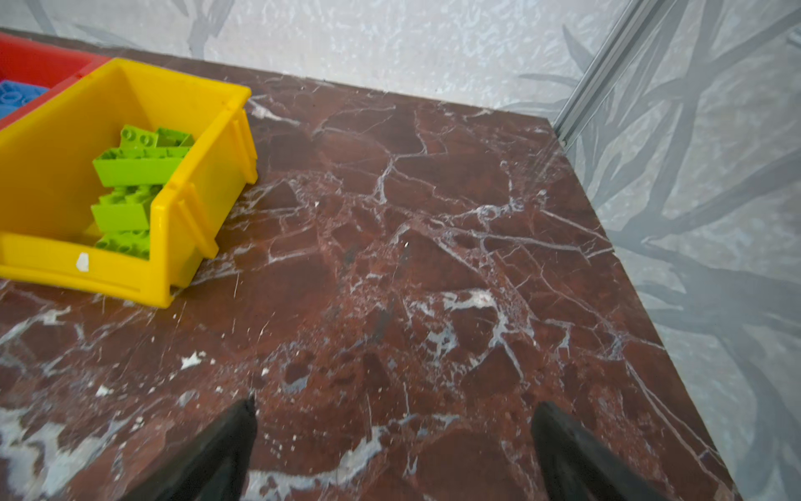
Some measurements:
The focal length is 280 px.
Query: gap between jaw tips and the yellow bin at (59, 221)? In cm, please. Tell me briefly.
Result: The separation between the fingertips and the yellow bin at (59, 221) measures 28.9 centimetres.
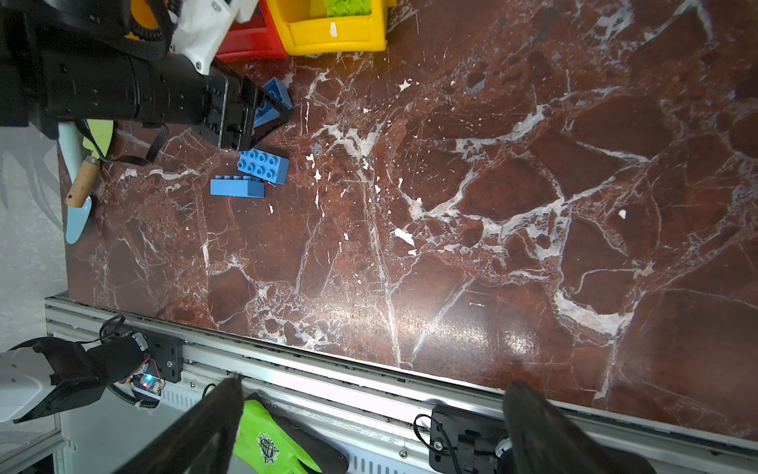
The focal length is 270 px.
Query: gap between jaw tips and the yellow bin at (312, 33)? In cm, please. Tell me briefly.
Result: The separation between the fingertips and the yellow bin at (312, 33) measures 32.7 centimetres.
